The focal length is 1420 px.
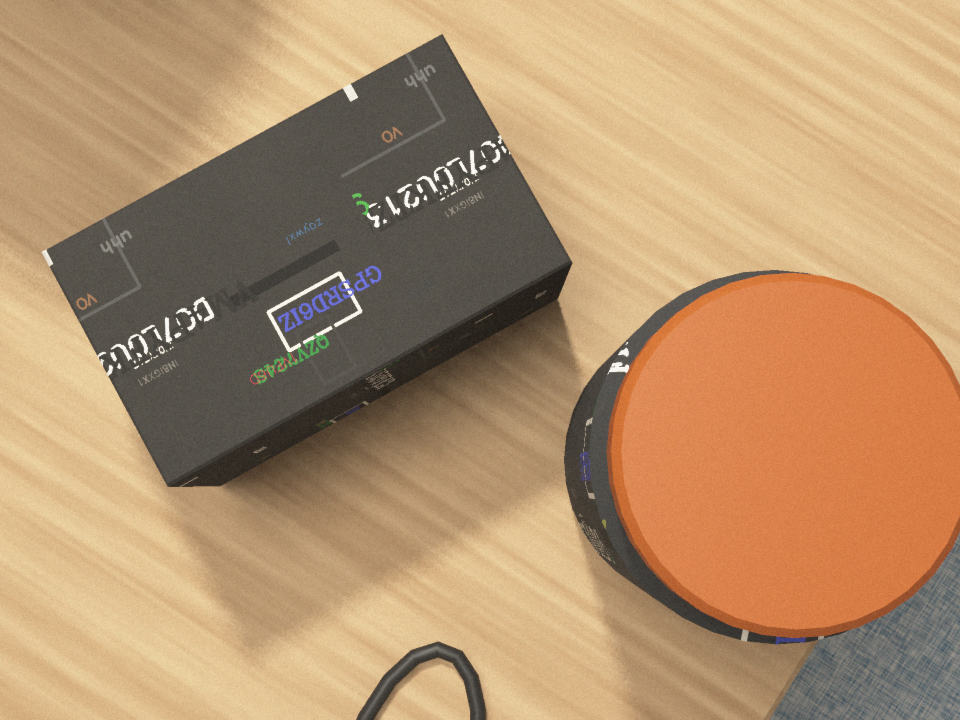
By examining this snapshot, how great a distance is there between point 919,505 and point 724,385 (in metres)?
0.047

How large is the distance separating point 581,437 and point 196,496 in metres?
0.134

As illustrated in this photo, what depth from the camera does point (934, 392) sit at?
29.8 cm

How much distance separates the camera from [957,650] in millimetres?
1069

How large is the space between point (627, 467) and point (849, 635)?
833mm

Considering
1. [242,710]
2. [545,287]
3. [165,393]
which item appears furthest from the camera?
[242,710]

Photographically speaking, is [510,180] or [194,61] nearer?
[510,180]

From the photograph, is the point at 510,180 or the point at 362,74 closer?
the point at 510,180

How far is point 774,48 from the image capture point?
434mm

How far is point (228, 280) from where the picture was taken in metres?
0.355

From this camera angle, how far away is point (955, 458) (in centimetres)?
29.7

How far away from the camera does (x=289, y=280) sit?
0.355 metres

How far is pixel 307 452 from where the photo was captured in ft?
1.390

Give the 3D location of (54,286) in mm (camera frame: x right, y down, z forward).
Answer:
(-128, -22, 428)

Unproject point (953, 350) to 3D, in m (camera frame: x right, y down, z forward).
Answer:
(0.142, -0.003, 0.426)

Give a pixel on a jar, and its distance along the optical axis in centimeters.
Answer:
[771,457], 29.7 centimeters

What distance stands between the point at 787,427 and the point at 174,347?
152mm

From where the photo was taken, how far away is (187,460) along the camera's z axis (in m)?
0.351
